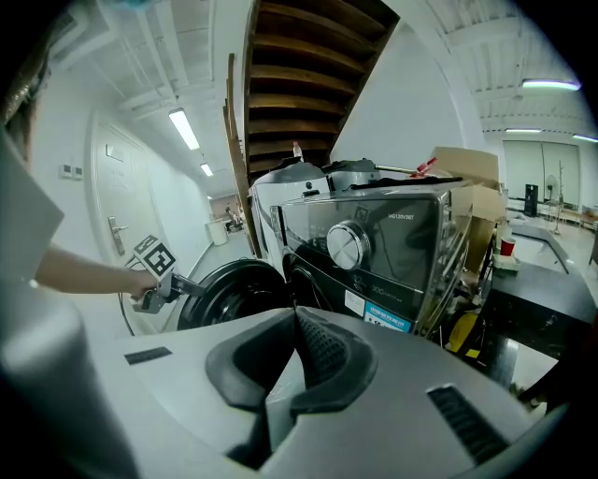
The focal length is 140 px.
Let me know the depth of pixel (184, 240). 88.8 in
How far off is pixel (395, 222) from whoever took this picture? 5.0 in
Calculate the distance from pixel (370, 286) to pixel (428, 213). 4.5 in
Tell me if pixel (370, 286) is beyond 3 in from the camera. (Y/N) Y
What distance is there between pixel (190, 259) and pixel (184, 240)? 14.6 in
